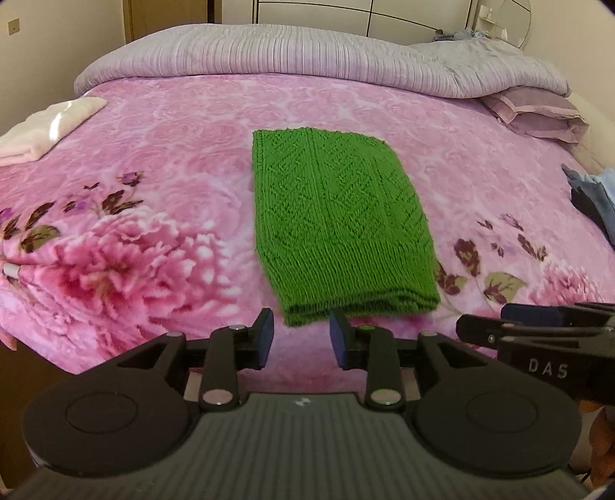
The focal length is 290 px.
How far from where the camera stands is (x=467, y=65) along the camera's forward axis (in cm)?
79.3

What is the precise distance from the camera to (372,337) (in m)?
0.095

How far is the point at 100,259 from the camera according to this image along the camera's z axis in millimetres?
277

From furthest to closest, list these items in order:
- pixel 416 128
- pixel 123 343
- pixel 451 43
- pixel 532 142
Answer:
pixel 451 43 > pixel 532 142 > pixel 416 128 > pixel 123 343

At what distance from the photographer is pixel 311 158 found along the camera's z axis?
0.355 m

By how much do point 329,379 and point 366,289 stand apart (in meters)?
0.087

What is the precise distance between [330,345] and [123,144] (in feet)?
1.731

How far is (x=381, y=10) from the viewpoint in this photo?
1584 mm

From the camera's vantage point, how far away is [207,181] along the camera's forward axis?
1.289 ft

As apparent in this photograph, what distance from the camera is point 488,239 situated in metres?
0.364

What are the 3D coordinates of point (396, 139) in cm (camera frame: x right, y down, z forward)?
(20.6, -23.6, 57.1)

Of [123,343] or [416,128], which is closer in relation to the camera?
[123,343]

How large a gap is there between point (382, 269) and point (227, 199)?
0.222 metres

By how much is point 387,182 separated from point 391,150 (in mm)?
118

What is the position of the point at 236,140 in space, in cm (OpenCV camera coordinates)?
(-11.9, -19.8, 49.4)

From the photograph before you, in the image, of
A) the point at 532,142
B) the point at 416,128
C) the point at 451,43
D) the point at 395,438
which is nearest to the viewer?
the point at 395,438

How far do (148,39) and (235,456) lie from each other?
127.1 cm

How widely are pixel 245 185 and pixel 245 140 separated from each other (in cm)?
15.3

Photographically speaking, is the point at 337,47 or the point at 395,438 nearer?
the point at 395,438

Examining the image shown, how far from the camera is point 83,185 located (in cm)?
36.5

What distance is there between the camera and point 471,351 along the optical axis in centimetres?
7.8

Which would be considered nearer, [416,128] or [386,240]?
[386,240]

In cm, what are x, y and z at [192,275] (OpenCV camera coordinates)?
(-11.3, 2.7, 28.5)
